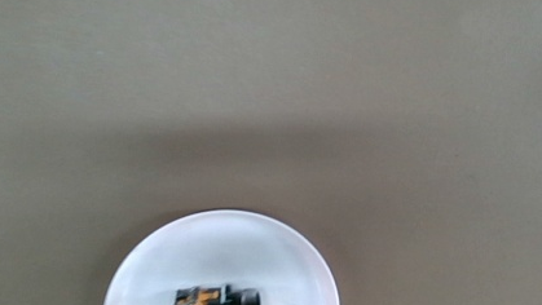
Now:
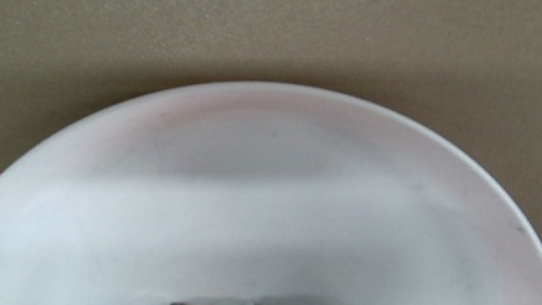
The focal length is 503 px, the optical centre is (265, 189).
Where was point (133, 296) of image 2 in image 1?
[179, 284]
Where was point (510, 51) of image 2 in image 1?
[312, 190]
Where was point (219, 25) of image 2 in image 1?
[209, 186]
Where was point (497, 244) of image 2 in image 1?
[311, 258]
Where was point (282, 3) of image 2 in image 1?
[231, 178]
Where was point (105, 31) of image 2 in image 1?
[170, 190]
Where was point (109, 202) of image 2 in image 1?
[171, 249]
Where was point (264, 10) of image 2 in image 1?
[225, 181]
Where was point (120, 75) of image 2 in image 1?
[175, 204]
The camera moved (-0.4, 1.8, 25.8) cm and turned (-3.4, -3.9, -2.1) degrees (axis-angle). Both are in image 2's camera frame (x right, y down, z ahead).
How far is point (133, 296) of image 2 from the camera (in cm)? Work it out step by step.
In image 1: (179, 284)
Lens distortion: small
Without the rotation = (179, 284) rotated by (3.4, 3.9, 2.1) degrees = (212, 250)
Disparity in x = 212 - 133 = 79 px
Pixels from centre = 212 - 265 = -53 px
Depth = (focal length * move right - pixels from centre * move ahead) / disparity = (503 * (-0.4) - (-53) * 25.8) / 79 = (-201.2 - (-1367.4)) / 79 = 1166.2 / 79 = 14.8 cm
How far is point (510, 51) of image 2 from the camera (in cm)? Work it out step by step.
In image 1: (312, 190)
Lens distortion: small
Without the rotation = (312, 190) rotated by (3.4, 3.9, 2.1) degrees = (347, 162)
Disparity in x = 347 - 510 = -163 px
Pixels from centre = 347 - 265 = 82 px
Depth = (focal length * move right - pixels from centre * move ahead) / disparity = (503 * (-0.4) - 82 * 25.8) / (-163) = (-201.2 - 2115.6) / (-163) = -2316.8 / (-163) = 14.2 cm
